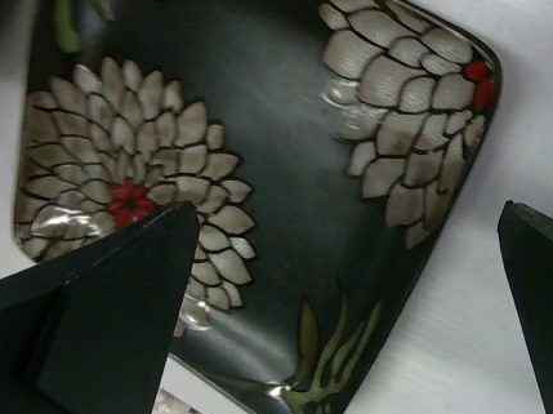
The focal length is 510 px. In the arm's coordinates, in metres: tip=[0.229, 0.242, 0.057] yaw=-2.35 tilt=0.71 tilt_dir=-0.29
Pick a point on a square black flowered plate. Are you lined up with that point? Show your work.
Square black flowered plate: pixel (215, 70)
Going straight down, the gripper lands at: (388, 174)
Error right in the picture ≈ -0.075 m
Error up in the picture ≈ 0.035 m
Picture right, in the arm's axes = (cos(yaw), sin(yaw)) = (cos(-2.35), sin(-2.35)) = (-0.703, -0.711)
Picture up, in the arm's axes = (-sin(yaw), cos(yaw)) = (0.711, -0.703)
Move = error right × picture right + error up × picture up = -0.075 × (-0.703, -0.711) + 0.035 × (0.711, -0.703) = (0.078, 0.029) m
Target = tip + move = (0.229, 0.242) + (0.078, 0.029) = (0.307, 0.271) m
Length of the move = √(0.078² + 0.029²) = 0.083 m
Lined up (within 0.02 m)? 0.083 ≥ 0.02, so no
